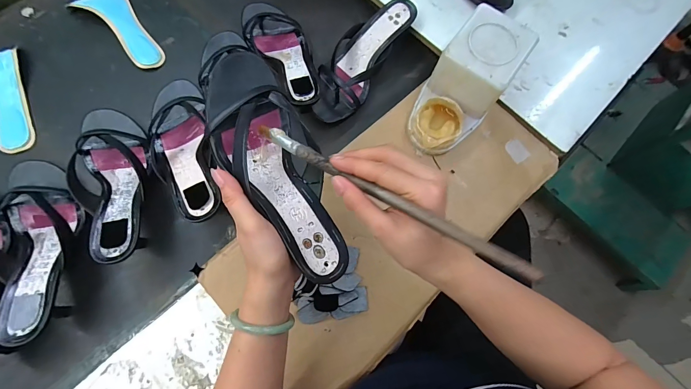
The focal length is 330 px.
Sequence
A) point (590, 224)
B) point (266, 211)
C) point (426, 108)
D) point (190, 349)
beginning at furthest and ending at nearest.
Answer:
point (590, 224) > point (426, 108) > point (190, 349) > point (266, 211)

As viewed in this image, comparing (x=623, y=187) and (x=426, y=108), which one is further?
(x=623, y=187)

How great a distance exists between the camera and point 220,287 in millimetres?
430

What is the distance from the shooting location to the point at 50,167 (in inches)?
18.79

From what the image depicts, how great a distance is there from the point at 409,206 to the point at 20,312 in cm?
46.0

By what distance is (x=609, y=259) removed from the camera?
118.1 centimetres

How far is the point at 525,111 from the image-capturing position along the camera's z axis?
1.762ft

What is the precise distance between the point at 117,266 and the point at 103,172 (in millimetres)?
142

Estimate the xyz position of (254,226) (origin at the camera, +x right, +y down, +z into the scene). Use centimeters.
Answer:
(-7.9, 2.7, 28.2)

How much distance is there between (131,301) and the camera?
0.445 m

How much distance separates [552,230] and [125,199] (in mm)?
1400

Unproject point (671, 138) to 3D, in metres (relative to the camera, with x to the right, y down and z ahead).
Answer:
(0.986, -0.170, 0.995)

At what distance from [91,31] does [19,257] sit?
1.305ft

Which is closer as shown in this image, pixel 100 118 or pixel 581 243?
pixel 100 118

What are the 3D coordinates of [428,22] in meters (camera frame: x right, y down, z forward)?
(0.147, -0.302, 0.579)

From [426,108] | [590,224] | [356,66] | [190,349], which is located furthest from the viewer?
[590,224]

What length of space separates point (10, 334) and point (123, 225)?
0.156 m

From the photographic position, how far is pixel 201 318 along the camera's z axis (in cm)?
41.6

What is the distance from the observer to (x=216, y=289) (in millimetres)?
429

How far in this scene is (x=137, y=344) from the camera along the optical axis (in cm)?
40.3

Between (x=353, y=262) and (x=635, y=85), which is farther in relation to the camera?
(x=635, y=85)

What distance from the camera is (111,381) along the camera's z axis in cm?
38.9
